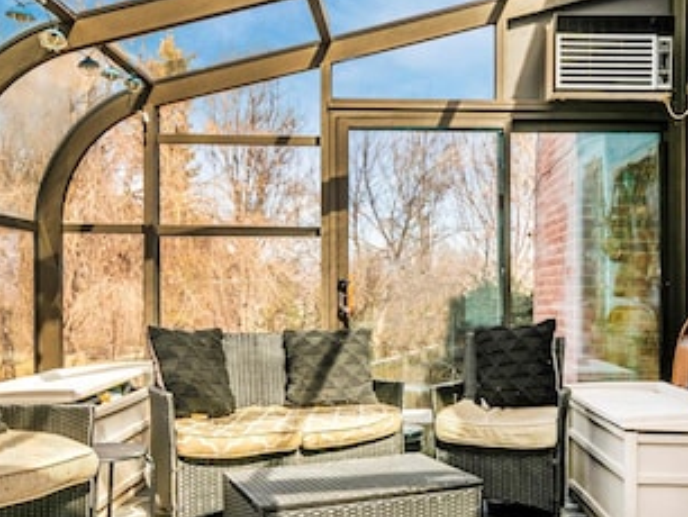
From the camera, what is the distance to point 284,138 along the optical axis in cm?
495

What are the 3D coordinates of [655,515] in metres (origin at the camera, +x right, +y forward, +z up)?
(1.31, 3.00, -1.08)

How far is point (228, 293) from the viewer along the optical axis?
4.91 metres

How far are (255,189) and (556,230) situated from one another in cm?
196

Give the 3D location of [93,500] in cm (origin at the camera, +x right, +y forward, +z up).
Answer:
(-99, 298, -96)

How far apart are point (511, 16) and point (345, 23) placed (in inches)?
41.9

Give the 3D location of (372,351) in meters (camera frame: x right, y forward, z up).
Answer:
(0.18, 4.55, -0.57)

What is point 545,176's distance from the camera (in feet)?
15.8

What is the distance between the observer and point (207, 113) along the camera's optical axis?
196 inches

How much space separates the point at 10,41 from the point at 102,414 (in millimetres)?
1891

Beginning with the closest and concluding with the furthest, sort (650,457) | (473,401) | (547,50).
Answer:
(650,457), (473,401), (547,50)

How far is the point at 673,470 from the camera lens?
9.80 feet

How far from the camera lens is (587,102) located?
476 cm

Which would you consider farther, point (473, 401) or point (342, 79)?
point (342, 79)

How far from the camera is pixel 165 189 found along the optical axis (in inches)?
198

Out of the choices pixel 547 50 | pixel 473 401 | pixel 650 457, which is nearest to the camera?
pixel 650 457

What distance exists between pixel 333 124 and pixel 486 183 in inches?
41.4

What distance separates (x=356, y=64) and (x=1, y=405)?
2943 mm

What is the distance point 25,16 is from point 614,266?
3.48 m

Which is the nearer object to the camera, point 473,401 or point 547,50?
point 473,401

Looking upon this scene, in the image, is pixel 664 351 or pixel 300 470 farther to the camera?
pixel 664 351

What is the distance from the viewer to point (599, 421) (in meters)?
3.42

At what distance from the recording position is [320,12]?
174 inches
